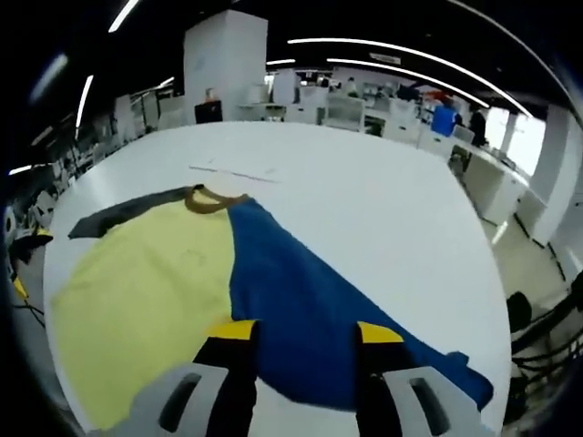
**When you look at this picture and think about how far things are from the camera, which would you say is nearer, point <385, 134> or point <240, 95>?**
point <385, 134>

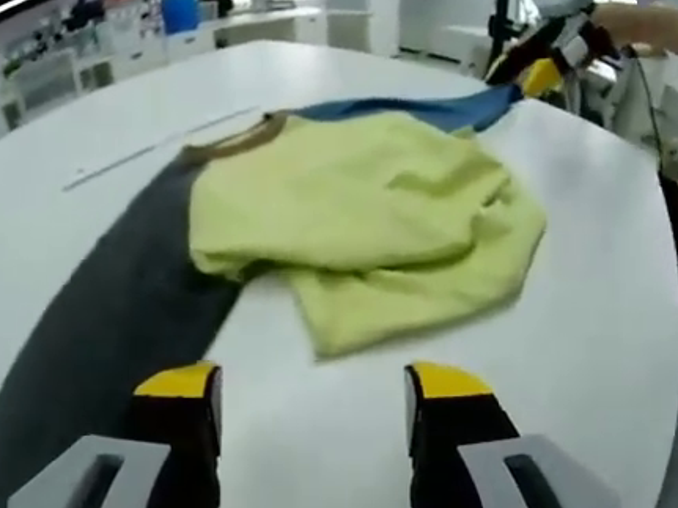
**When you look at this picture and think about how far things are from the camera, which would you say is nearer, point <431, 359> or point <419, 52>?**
point <431, 359>

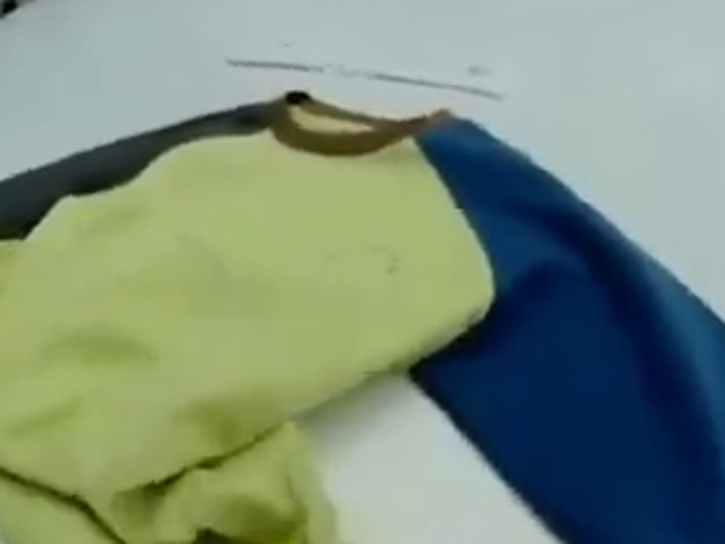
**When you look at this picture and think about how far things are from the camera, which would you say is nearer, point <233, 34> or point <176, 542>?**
point <176, 542>

